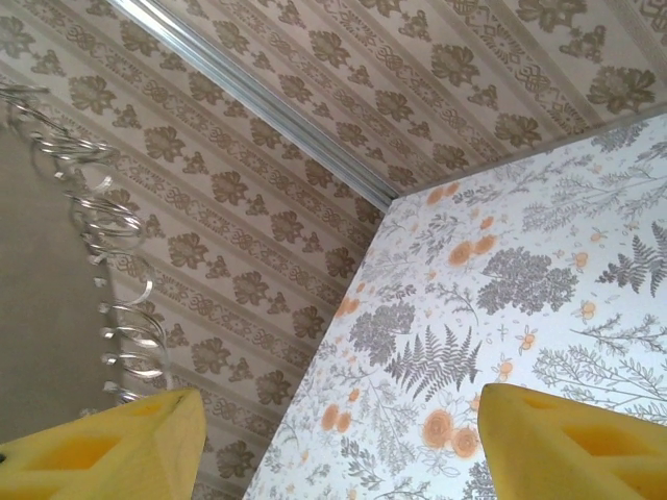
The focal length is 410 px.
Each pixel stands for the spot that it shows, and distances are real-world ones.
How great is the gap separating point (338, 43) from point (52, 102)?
18.56 inches

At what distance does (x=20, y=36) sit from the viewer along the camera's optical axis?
64.0cm

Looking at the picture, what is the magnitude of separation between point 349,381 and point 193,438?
553 millimetres

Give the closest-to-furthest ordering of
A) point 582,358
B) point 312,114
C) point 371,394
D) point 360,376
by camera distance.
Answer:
point 582,358, point 371,394, point 360,376, point 312,114

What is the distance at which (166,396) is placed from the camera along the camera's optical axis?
0.279 ft

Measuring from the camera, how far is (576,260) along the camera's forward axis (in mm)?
405

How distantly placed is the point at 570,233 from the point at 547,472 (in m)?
0.427

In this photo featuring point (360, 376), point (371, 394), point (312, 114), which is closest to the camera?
point (371, 394)

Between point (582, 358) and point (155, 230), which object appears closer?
point (582, 358)

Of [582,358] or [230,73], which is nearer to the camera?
[582,358]

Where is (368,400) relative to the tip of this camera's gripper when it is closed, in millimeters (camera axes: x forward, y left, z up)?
(458, -42, -169)

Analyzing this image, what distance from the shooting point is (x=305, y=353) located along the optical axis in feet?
2.676

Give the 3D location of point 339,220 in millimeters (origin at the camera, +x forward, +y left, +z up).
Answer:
(871, -6, 63)

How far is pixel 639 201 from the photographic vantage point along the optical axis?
385mm

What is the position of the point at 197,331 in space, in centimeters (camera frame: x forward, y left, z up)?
(72.7, 24.9, -14.7)

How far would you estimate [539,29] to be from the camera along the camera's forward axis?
0.444 metres

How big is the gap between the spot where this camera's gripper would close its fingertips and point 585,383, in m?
0.324

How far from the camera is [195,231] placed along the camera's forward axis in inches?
29.08

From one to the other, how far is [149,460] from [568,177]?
527mm

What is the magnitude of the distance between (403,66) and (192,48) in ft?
1.323

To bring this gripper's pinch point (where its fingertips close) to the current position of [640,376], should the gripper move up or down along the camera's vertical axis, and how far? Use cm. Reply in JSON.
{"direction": "down", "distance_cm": 6.0}

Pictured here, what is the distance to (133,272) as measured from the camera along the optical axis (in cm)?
68.9

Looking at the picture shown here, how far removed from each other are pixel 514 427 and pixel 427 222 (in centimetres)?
63.1

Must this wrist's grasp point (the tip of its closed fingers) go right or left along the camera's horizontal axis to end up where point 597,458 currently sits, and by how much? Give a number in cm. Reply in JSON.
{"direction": "right", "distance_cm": 3.8}

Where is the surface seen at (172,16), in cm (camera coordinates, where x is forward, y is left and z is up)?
(71.0, 28.9, 41.2)

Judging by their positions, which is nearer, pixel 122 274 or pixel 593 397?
pixel 593 397

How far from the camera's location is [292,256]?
0.818 metres
